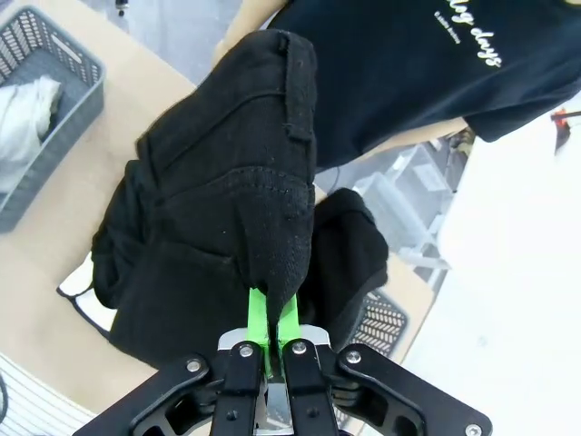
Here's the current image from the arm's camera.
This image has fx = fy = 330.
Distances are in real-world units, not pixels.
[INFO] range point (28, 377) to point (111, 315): 9 in.
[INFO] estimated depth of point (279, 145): 5 in.
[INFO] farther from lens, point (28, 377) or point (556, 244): Point (556, 244).
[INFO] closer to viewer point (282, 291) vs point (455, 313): Point (282, 291).
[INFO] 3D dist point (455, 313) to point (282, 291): 78 in.
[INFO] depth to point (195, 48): 55 in.
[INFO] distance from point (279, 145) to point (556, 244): 78 in.
